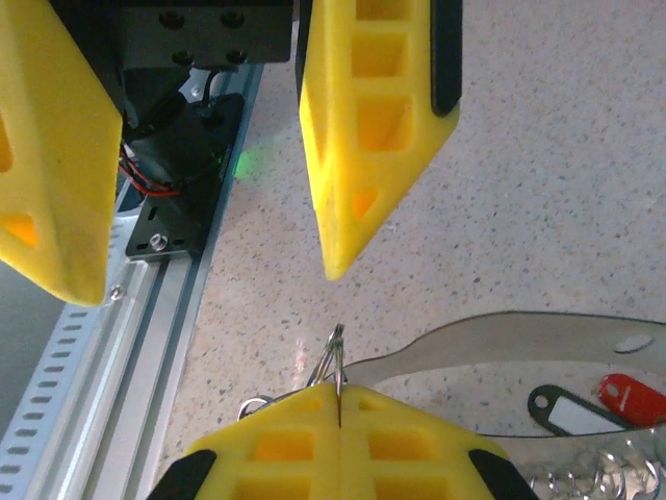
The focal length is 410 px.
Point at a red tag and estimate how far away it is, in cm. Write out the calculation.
Pixel: (630, 398)
Edges: (624, 419), (643, 384)
Size in the image = sqrt((643 - 624)^2 + (419 - 384)^2) = 40 px
True size ≈ 1.9 cm
Distance = focal length * true size / size in the image = 410 * 1.9 / 40 = 19.5 cm
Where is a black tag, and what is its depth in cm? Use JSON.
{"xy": [570, 407], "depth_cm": 19.8}
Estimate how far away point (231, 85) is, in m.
0.45
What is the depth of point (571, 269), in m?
0.24
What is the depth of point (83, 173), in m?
0.08
